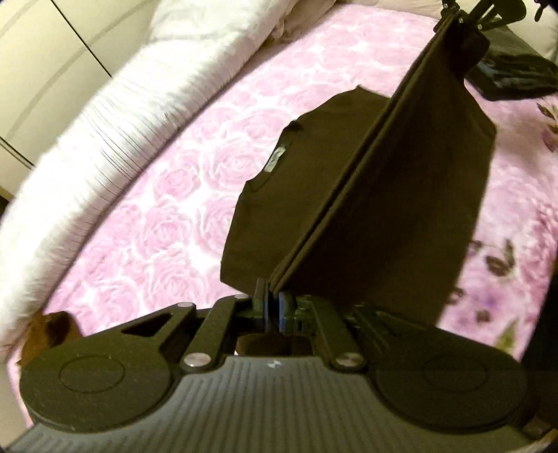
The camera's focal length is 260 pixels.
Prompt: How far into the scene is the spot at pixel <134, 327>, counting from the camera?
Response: About 2.9 inches

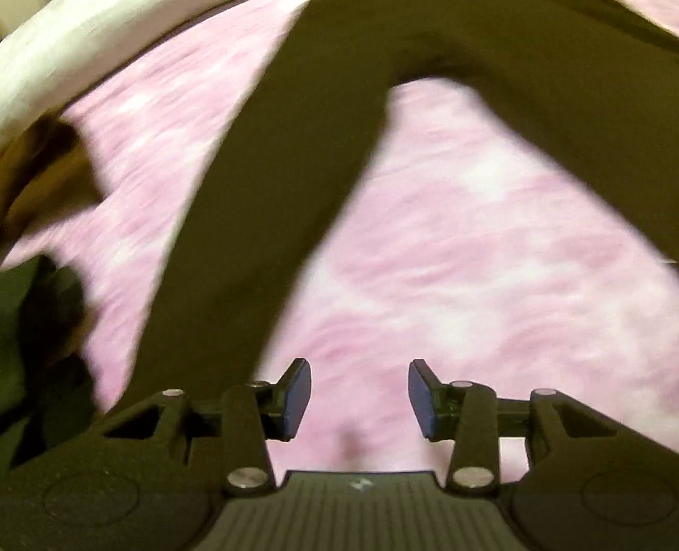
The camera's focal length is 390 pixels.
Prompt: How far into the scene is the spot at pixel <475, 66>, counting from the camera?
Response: About 12.7 inches

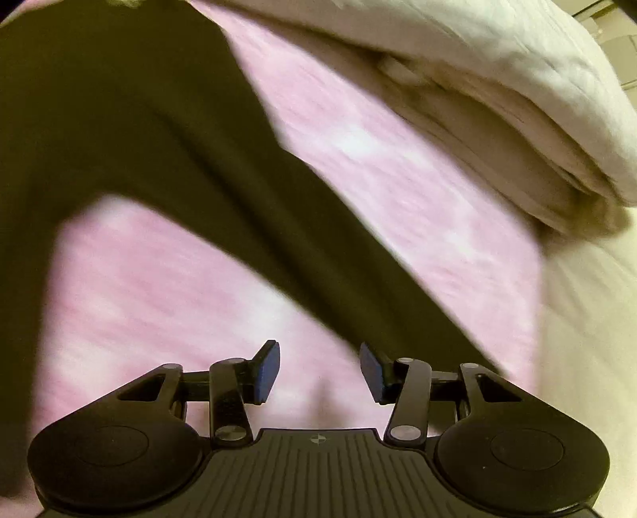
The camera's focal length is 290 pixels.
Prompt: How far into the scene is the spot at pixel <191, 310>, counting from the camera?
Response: About 8.0 inches

